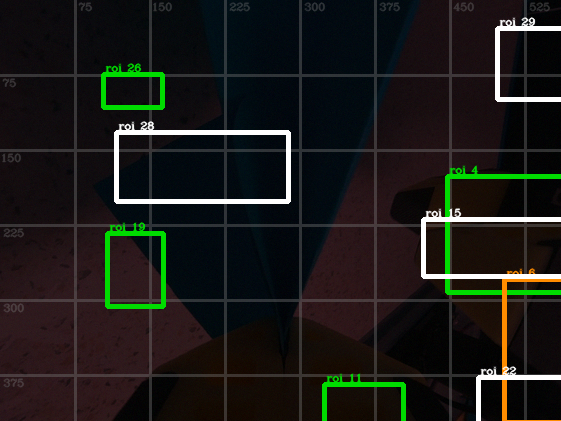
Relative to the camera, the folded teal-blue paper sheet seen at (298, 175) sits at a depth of 3.3 in.
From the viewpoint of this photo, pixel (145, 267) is 5.6 in away.
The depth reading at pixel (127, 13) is 4.7 in.
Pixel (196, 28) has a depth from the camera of 5.5 in.
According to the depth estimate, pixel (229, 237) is 4.3 in from the camera.
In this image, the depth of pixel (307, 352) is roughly 2.8 in.
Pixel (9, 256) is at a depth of 4.2 in.
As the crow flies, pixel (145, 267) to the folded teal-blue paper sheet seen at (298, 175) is 3.6 in.
